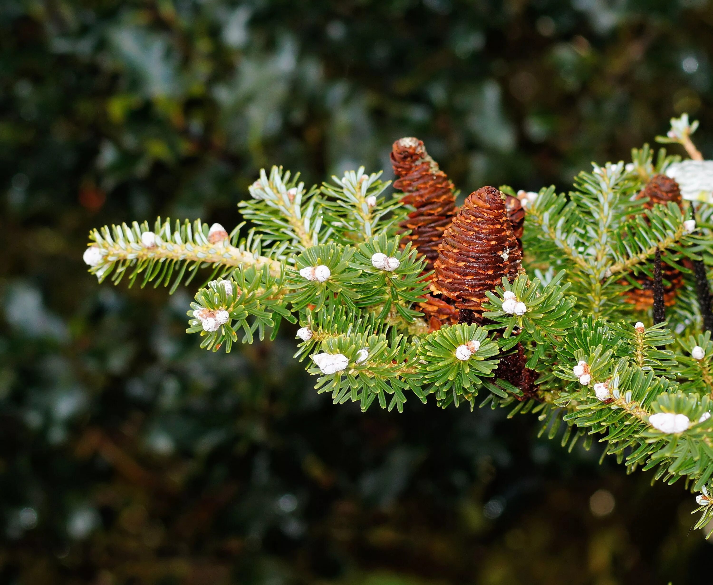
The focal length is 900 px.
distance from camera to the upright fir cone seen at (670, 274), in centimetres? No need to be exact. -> 40
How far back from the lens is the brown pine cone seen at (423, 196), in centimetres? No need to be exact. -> 38
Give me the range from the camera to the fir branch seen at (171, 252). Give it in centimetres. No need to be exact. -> 36
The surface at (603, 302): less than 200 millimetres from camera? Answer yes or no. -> no
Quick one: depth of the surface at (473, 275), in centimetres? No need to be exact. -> 33
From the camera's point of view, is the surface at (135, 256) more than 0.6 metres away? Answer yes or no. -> no
